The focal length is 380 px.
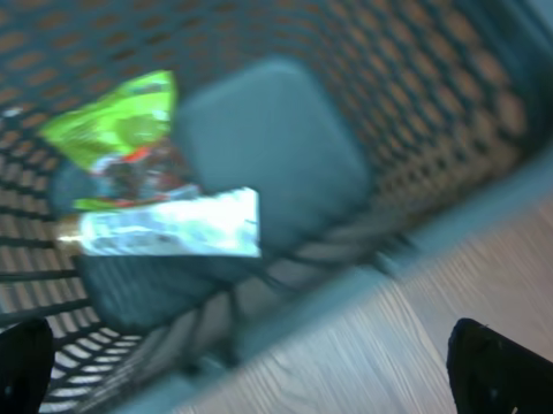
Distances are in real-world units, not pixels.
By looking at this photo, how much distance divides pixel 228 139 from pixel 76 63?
188 millimetres

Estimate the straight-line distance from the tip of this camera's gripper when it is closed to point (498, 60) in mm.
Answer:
263

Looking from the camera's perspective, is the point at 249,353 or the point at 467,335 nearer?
the point at 467,335

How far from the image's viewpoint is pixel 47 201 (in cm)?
40.6

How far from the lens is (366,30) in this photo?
35.7 centimetres

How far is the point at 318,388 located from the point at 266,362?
0.07m

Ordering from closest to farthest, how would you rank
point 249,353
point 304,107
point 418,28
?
point 249,353 < point 418,28 < point 304,107

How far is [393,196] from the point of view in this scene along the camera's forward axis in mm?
412

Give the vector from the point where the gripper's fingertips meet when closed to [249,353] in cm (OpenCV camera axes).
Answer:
(-0.5, 3.8, 8.8)

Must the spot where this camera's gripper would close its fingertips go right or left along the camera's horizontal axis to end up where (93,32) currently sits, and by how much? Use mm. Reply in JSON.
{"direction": "left", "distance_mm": 147}

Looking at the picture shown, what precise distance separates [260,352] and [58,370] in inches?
7.38

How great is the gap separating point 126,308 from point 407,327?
1.085 feet

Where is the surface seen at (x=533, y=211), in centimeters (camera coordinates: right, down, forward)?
(32.9, 0.5, 50.4)

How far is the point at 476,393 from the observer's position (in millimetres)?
82

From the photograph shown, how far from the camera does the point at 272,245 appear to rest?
43.6cm

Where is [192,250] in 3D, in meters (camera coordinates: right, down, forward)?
(-0.092, 0.047, 0.405)

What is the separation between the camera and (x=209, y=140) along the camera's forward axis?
457 mm

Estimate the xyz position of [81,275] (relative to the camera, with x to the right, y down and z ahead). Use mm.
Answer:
(-216, 76, 395)

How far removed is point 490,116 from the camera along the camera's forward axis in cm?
28.6

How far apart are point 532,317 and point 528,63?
358mm

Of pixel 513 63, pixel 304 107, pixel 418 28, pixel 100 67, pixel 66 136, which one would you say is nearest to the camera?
pixel 513 63

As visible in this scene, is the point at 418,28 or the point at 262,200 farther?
the point at 262,200

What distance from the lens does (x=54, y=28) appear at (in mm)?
282

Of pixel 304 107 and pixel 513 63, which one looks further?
pixel 304 107

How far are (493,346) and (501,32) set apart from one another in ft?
0.79

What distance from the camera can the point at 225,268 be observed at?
42.4 cm

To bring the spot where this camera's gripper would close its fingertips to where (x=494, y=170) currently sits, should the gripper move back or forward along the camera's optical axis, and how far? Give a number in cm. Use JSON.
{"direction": "forward", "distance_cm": 17.6}
